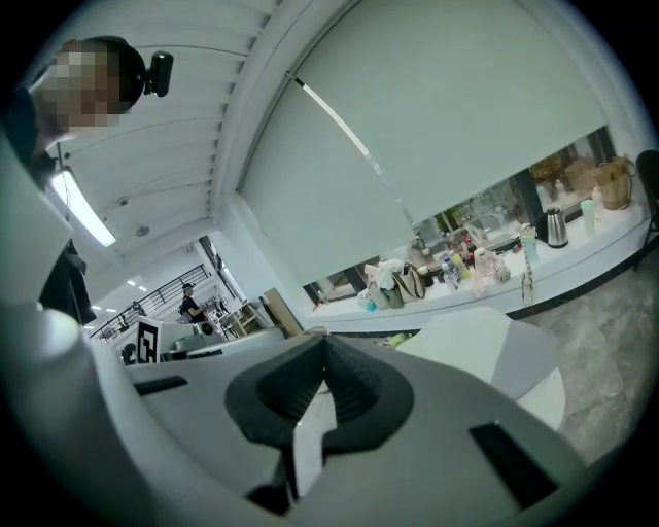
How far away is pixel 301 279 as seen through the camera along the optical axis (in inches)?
85.08

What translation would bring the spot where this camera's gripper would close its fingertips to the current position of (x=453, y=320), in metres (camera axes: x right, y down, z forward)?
(0.642, 0.248, 0.529)

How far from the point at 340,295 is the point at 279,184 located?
5.033ft

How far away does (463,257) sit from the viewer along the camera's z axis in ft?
2.892

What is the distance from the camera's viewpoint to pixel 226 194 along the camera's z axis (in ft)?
6.711

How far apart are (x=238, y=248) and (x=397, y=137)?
277.7cm

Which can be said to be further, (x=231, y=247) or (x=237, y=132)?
(x=231, y=247)

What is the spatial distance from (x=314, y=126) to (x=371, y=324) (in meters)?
1.871

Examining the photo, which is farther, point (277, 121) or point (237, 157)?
point (237, 157)

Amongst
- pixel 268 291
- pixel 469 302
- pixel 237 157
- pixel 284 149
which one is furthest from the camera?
pixel 268 291

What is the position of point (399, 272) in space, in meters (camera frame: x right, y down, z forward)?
(0.511, 0.079, 1.065)

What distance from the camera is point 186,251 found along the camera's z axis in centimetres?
446.4

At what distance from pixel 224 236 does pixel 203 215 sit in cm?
58.8

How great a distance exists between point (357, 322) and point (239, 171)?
245.2cm

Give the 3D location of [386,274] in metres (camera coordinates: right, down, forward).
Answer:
(0.439, 0.098, 1.127)

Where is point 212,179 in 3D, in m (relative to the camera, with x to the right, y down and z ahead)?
(-1.743, -1.234, 1.865)

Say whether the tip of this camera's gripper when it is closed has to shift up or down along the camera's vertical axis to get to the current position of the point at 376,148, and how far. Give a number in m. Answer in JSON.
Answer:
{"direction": "up", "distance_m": 0.828}

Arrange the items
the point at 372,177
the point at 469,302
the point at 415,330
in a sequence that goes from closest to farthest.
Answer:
the point at 469,302 → the point at 372,177 → the point at 415,330

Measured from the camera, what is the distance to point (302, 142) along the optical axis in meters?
1.184

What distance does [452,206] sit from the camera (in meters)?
0.797

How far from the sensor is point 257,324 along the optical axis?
3.072m

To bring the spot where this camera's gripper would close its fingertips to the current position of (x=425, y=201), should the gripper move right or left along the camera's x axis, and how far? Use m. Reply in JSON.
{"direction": "right", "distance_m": 0.647}

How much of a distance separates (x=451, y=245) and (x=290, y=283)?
199.1 centimetres

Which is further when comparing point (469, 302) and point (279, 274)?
point (279, 274)

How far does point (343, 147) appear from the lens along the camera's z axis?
3.361 feet

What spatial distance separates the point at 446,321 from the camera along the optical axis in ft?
2.189

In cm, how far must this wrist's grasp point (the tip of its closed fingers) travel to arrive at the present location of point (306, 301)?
222.2
